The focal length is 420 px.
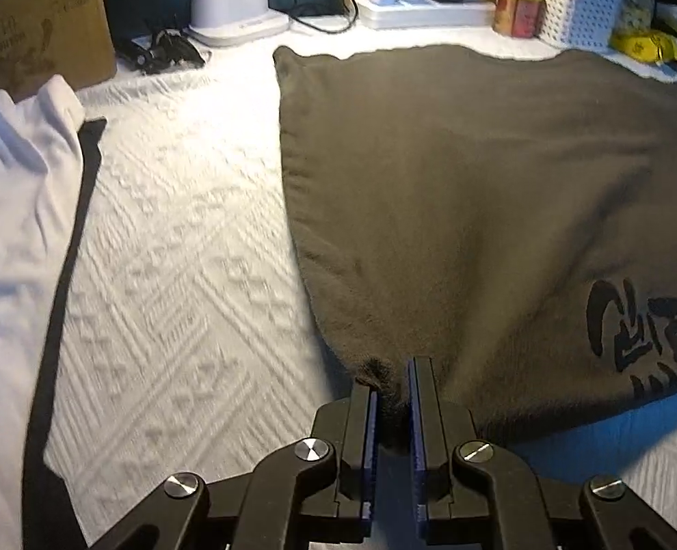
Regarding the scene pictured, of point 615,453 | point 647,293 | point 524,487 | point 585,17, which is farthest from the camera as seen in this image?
point 585,17

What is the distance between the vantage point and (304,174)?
215 mm

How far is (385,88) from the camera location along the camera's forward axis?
275 mm

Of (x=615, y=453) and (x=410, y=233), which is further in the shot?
(x=410, y=233)

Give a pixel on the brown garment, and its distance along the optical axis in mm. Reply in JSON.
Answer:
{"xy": [501, 194], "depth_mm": 199}

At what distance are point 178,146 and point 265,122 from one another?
0.061 metres

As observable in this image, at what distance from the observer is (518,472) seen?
69 millimetres

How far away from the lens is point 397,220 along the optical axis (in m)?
0.186

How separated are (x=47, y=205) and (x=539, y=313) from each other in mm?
253

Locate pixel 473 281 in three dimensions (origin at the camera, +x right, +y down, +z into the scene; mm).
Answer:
(54, 3, 164)

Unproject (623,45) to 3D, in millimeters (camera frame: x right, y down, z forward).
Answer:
(370, -310, 403)

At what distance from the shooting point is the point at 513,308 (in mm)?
151

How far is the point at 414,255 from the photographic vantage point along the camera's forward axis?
0.568ft

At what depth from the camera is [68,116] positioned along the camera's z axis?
0.231 m

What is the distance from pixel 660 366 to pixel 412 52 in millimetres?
306

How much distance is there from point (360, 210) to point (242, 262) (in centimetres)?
6.0

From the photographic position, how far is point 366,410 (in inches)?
3.79

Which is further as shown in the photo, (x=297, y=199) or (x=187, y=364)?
(x=297, y=199)
